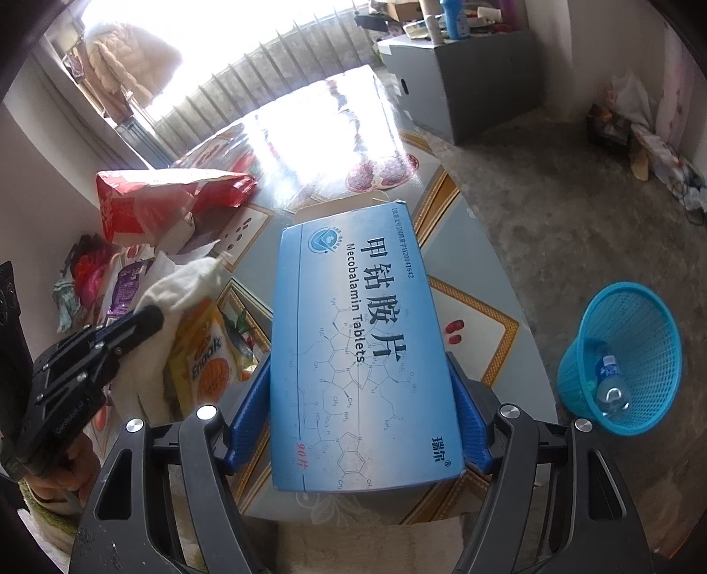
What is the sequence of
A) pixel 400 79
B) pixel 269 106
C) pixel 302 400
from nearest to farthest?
1. pixel 302 400
2. pixel 269 106
3. pixel 400 79

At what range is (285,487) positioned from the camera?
0.244ft

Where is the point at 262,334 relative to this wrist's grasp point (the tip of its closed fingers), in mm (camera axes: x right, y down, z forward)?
(-68, -7, 44)

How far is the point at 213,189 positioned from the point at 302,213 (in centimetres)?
15.1

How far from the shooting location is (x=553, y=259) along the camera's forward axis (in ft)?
1.848

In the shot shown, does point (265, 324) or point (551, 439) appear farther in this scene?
point (265, 324)

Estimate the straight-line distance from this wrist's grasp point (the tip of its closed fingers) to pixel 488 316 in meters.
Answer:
0.069

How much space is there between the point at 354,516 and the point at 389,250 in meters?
0.134

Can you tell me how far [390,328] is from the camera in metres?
0.099

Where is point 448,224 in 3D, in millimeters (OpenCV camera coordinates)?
(55, -42, 163)

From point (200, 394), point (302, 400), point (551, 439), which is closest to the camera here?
point (551, 439)

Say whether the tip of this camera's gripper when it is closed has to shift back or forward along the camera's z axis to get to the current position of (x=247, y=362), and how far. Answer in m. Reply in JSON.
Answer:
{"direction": "forward", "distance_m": 0.038}

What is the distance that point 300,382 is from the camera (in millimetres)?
95

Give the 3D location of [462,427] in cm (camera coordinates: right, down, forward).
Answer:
(3.5, 4.7, 8.0)

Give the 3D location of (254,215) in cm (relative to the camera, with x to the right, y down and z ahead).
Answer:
(-10.3, -7.3, 24.1)

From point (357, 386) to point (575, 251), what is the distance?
73.5 centimetres

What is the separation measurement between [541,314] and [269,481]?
2.023ft

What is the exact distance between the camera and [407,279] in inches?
4.24

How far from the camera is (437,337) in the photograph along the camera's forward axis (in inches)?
3.71

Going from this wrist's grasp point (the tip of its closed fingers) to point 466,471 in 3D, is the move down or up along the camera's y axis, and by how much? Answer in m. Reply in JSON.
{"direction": "down", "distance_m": 0.047}

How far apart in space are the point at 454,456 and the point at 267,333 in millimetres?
139

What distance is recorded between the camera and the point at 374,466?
7.5cm

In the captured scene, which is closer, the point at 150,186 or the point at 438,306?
the point at 438,306

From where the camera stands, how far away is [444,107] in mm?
728

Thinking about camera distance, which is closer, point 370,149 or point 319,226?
point 319,226

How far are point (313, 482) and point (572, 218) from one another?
0.844 meters

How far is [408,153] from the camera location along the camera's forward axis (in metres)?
0.208
